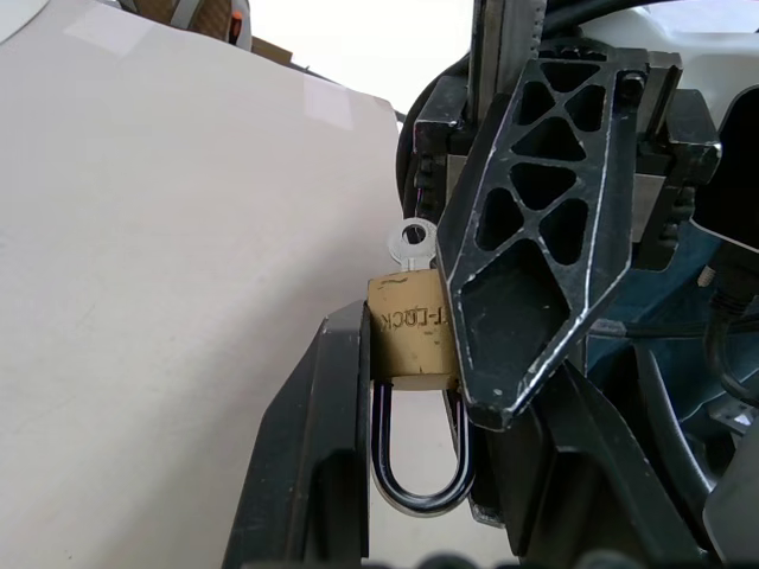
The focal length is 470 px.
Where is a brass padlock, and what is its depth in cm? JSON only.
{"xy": [410, 341], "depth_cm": 8.5}
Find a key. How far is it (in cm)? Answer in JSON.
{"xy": [415, 243], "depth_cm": 10.9}
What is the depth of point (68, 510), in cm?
17.7
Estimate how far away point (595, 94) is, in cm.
8.2
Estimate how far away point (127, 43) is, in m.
0.481
